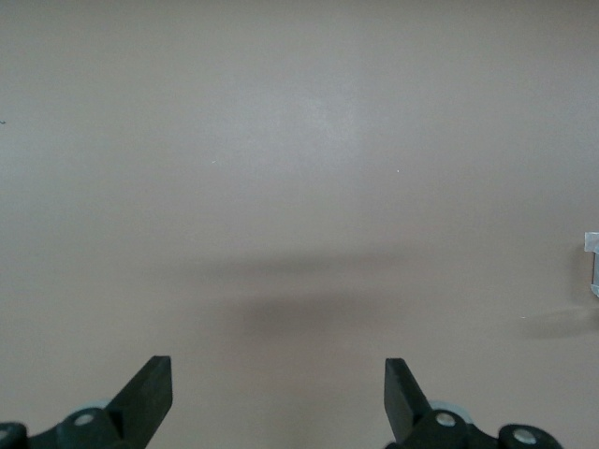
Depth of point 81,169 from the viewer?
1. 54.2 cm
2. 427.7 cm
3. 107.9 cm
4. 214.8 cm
1
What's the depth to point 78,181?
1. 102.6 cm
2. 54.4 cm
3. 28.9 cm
2
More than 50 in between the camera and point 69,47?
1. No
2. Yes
1
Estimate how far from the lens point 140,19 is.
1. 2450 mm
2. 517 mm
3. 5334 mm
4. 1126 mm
2
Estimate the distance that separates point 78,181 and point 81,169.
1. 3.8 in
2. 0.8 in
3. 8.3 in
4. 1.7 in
2
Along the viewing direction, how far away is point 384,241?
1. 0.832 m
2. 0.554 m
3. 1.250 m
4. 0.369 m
2
